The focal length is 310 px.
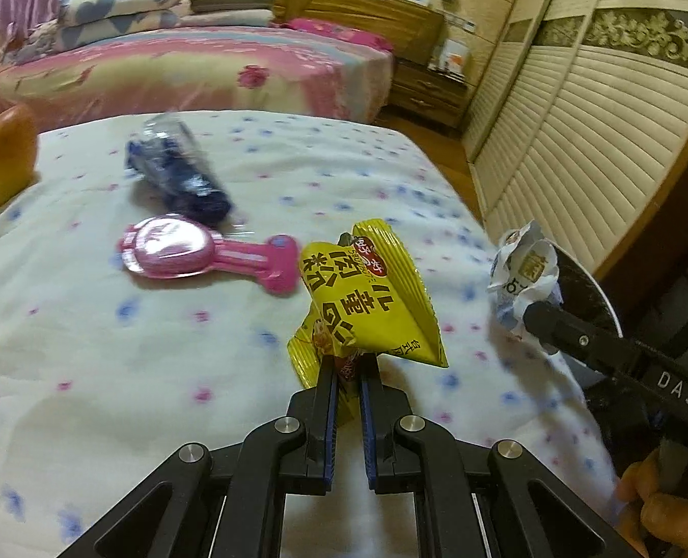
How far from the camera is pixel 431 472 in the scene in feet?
0.20

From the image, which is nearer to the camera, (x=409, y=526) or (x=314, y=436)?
(x=314, y=436)

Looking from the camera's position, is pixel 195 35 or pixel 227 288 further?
pixel 195 35

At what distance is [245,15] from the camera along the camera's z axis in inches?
48.96

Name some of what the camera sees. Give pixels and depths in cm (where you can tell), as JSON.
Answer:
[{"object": "orange-yellow plush", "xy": [2, 159]}, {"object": "pink hairbrush", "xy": [201, 256], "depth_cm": 16.8}, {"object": "dotted white blanket", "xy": [89, 368], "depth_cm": 11.4}, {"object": "dark blue foil wrapper", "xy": [181, 174], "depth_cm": 17.9}, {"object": "yellow snack wrapper", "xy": [369, 307], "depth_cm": 10.6}]

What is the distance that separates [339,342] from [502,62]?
7.372 feet

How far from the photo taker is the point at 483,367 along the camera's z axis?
170 millimetres

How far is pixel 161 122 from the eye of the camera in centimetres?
19.6

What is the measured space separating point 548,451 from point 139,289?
0.25 metres

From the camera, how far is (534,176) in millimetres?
1000

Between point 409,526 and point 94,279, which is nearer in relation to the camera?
point 409,526

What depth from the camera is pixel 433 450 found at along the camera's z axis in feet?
0.22

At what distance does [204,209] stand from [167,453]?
14.0cm

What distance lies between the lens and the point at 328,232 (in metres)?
0.21

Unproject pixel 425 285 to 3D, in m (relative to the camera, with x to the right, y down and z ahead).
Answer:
(0.052, 0.004, 0.203)

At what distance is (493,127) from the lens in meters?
1.58

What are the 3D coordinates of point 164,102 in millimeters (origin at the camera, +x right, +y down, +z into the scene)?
(-402, -395, 564)

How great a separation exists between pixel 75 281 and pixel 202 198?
0.10m
